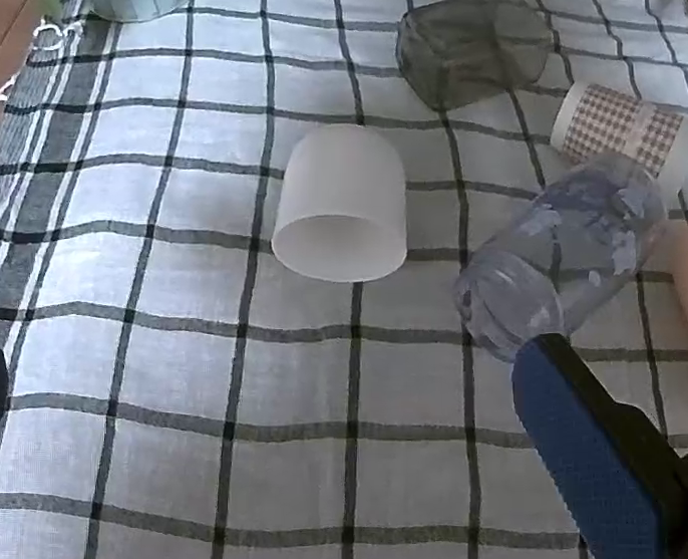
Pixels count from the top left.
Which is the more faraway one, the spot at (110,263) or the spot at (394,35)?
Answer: spot at (394,35)
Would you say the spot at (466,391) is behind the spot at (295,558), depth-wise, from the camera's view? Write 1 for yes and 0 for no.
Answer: 1
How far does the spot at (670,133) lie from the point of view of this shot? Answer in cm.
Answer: 33.3
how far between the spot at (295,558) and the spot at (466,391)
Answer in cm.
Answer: 12.0
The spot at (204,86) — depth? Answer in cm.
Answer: 40.6
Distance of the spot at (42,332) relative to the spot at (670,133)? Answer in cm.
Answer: 38.2
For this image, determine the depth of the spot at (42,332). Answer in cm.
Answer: 30.6
